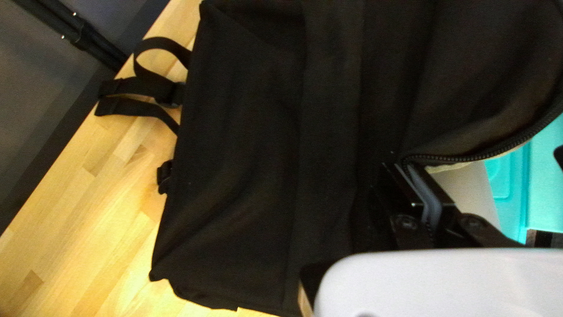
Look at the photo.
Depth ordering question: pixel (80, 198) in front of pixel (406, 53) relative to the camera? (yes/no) No
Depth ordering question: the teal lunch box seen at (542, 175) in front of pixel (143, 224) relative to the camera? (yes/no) Yes
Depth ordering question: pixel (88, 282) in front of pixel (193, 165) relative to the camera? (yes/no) No
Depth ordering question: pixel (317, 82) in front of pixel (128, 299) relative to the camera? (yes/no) Yes
